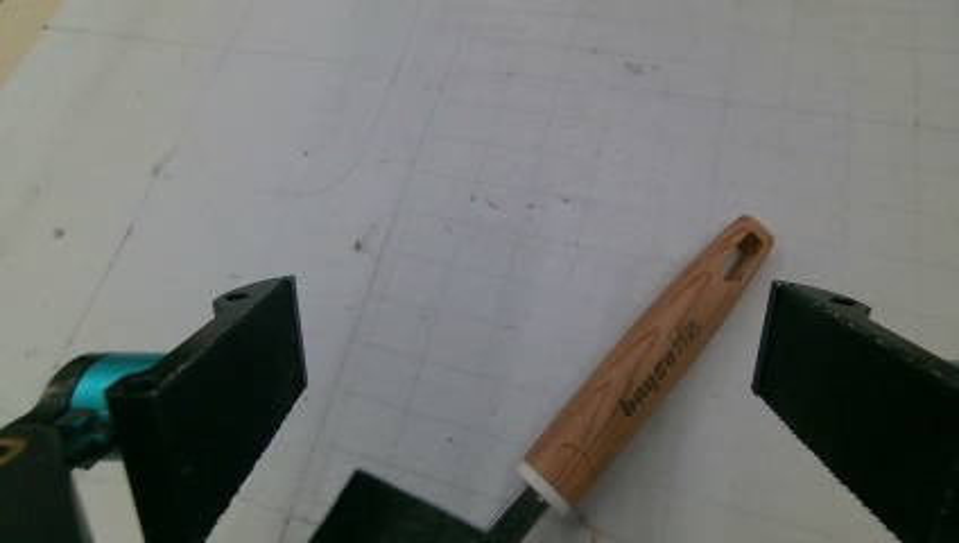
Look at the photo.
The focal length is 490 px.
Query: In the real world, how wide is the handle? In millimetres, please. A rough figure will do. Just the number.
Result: 22
